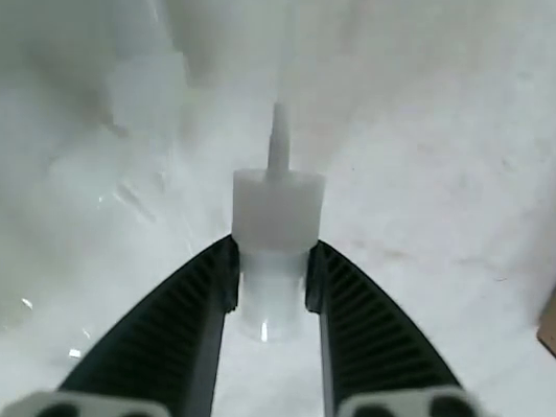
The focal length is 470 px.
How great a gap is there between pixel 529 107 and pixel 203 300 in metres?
0.16

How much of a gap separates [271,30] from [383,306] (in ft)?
0.33

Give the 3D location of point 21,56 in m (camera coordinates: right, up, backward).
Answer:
(-0.076, 0.045, -0.140)

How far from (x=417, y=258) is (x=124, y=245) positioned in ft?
0.41

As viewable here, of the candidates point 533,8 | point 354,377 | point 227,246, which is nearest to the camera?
point 354,377

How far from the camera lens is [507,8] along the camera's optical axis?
17.8 cm

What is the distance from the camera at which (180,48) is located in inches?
5.99

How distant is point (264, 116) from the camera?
0.17 metres

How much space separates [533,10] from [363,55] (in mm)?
72

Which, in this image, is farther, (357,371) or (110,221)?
(110,221)

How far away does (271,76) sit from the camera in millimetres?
164

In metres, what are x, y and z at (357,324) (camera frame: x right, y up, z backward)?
(0.017, -0.025, -0.104)

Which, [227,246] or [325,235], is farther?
[325,235]

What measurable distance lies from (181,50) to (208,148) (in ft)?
0.11

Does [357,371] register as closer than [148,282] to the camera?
Yes

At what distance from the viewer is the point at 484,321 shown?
0.800 feet

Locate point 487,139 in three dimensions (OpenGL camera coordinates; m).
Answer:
(0.088, 0.029, -0.199)

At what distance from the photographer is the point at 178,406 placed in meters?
0.08

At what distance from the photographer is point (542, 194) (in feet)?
0.72

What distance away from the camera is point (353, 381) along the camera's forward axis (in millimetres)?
88

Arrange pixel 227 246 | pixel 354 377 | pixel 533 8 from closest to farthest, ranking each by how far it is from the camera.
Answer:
1. pixel 354 377
2. pixel 227 246
3. pixel 533 8

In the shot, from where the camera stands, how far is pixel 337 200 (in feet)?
0.62

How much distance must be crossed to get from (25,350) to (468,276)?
192mm
